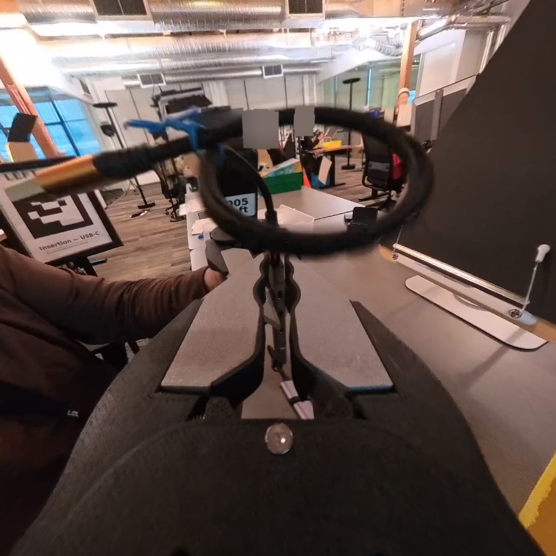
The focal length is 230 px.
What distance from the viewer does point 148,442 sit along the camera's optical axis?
0.049 m

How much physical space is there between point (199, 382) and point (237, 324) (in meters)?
0.024

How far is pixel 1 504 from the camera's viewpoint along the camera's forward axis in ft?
0.791

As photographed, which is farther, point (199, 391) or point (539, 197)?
point (539, 197)

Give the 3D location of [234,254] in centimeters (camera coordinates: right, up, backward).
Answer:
(-4.0, 2.1, -21.4)

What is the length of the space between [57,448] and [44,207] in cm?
71.7

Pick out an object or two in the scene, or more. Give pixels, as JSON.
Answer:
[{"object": "black cable", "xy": [415, 180]}]

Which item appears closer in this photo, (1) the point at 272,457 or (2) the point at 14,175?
(1) the point at 272,457

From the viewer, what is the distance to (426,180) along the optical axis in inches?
3.44

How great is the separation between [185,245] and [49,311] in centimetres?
274.9

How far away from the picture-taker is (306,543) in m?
0.037

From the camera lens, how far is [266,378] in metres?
0.361

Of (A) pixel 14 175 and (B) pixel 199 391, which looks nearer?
(B) pixel 199 391

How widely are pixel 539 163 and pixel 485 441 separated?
0.363 m

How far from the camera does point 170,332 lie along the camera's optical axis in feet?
0.263

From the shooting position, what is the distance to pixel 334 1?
3.929m

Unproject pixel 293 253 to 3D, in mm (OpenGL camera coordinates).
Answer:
(5, 8, -80)

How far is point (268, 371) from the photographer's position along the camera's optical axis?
1.216 ft
